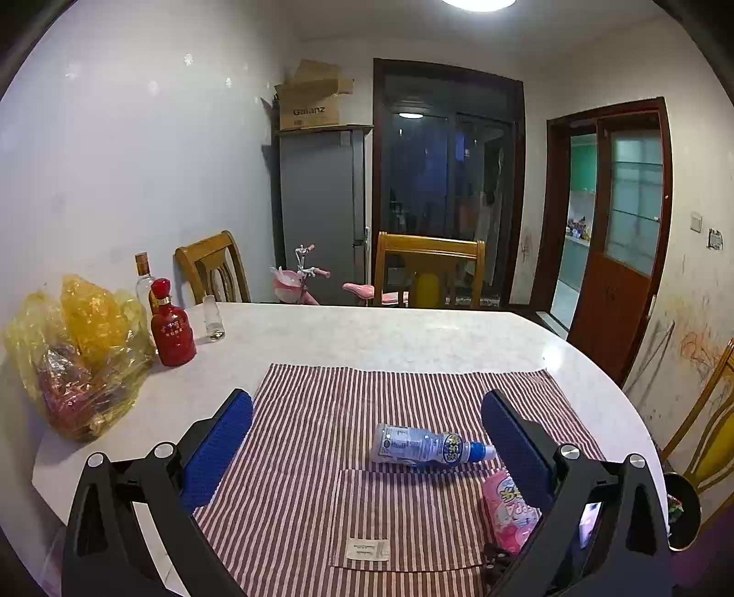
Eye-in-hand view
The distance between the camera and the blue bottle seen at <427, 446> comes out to 326 mm.
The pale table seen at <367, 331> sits 715 mm from the camera.
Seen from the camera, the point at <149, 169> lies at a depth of 641 mm.
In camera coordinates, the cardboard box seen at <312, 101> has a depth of 1508 mm.
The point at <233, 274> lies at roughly 1261 mm from the camera.
